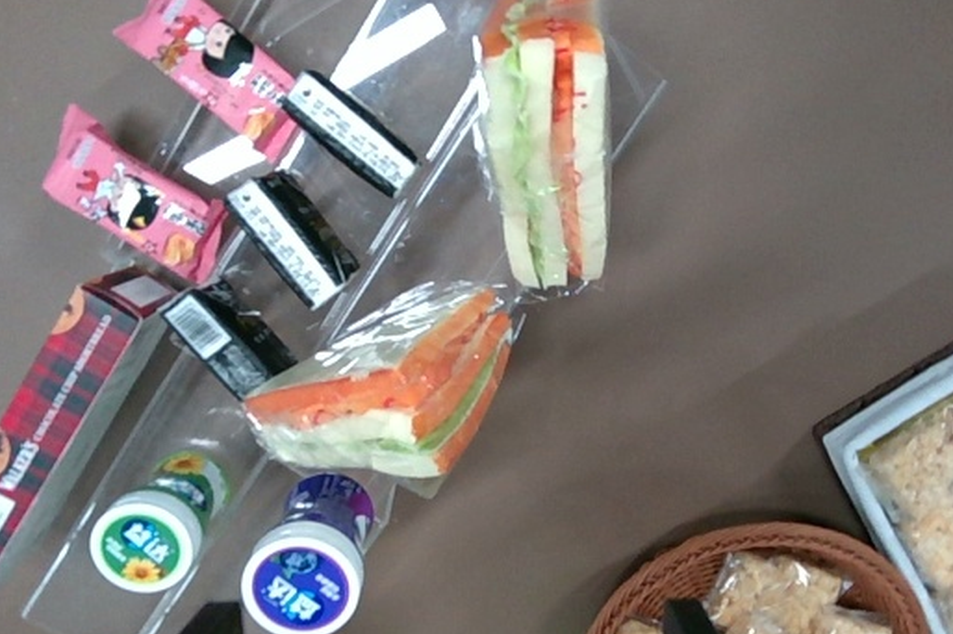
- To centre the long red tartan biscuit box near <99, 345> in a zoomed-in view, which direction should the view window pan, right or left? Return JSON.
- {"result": "left"}
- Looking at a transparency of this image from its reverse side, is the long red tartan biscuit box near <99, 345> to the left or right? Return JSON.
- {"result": "right"}
